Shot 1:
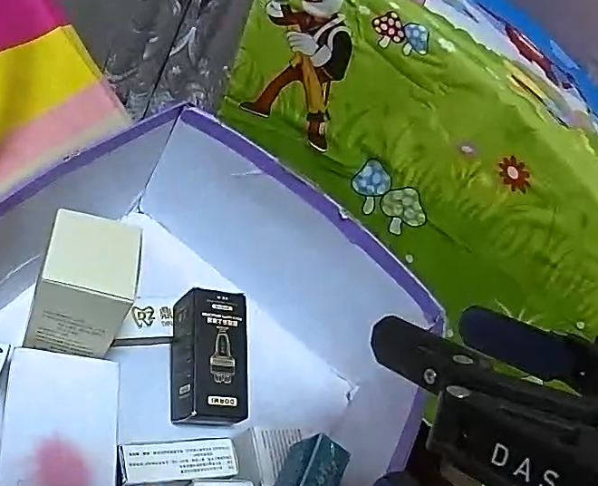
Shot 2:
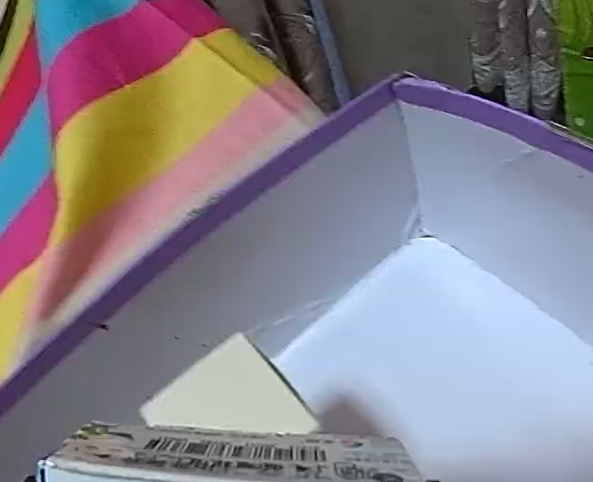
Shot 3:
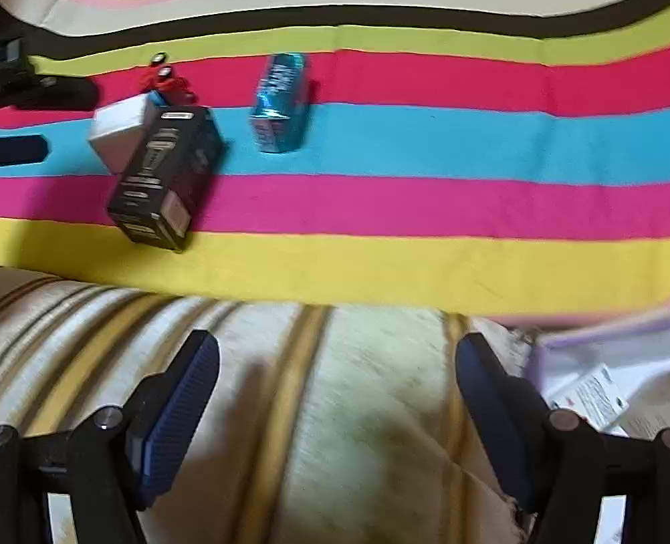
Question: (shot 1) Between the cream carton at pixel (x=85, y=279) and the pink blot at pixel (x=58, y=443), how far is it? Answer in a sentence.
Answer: The cream carton at pixel (x=85, y=279) lies at a distance from the pink blot at pixel (x=58, y=443) of about 9.2cm.

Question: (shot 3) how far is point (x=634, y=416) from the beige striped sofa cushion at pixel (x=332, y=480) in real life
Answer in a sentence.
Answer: A string stretched from the beige striped sofa cushion at pixel (x=332, y=480) to point (x=634, y=416) would measure 23.9cm.

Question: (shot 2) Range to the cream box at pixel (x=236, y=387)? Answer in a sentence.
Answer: The cream box at pixel (x=236, y=387) is at a depth of 19.4cm.

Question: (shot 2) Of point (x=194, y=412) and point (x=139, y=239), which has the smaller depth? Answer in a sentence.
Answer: Depth-wise, of point (x=194, y=412) and point (x=139, y=239), the nearer is point (x=194, y=412).

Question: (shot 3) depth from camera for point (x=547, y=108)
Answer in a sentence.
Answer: Judging by eye, point (x=547, y=108) is 26.0cm from the camera.

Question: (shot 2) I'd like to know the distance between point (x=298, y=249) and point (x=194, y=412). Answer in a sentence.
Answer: Point (x=298, y=249) and point (x=194, y=412) are 11.1cm apart.

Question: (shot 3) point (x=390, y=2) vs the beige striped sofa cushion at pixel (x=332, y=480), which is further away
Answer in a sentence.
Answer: From the camera's viewpoint, the farther of point (x=390, y=2) and the beige striped sofa cushion at pixel (x=332, y=480) is point (x=390, y=2).

